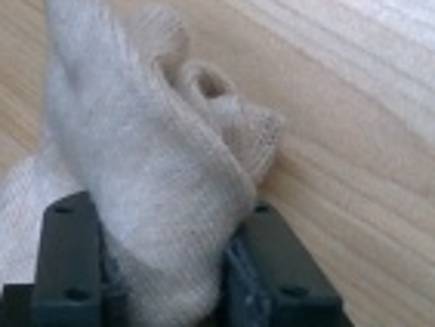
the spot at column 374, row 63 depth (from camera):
12.3 centimeters.
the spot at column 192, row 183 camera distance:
8.8 centimeters.
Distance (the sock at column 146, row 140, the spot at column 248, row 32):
5.5 centimeters.
